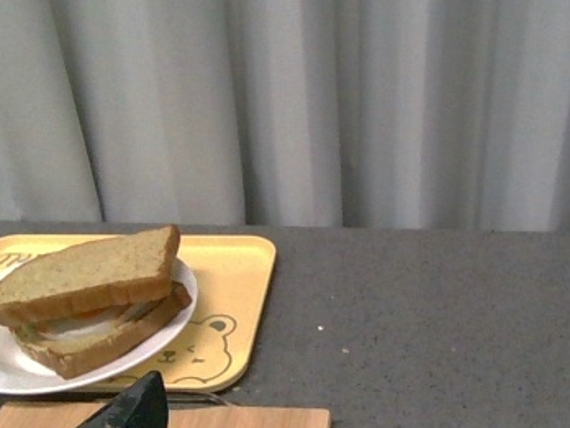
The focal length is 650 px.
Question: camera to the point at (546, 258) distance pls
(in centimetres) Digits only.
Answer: 65.1

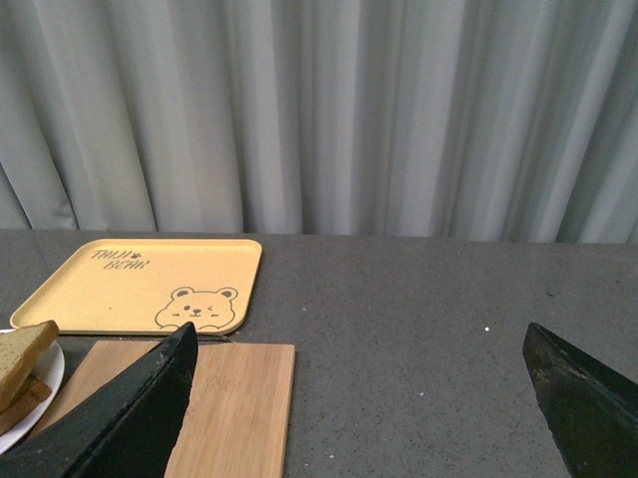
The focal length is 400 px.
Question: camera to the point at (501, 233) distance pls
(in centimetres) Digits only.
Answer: 73.8

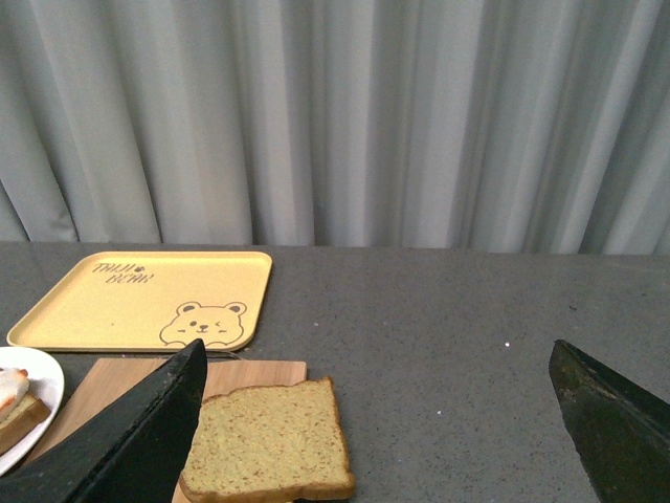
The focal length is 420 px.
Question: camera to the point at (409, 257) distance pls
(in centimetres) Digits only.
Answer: 70.9

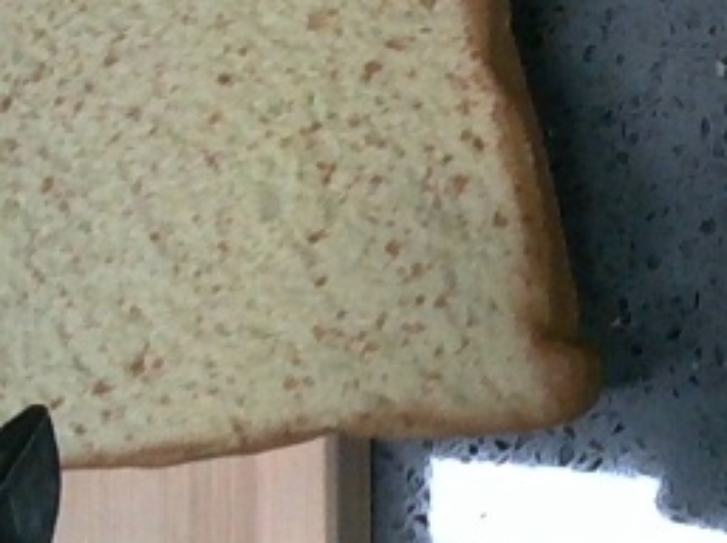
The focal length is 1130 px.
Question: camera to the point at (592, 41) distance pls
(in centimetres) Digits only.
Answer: 19.5

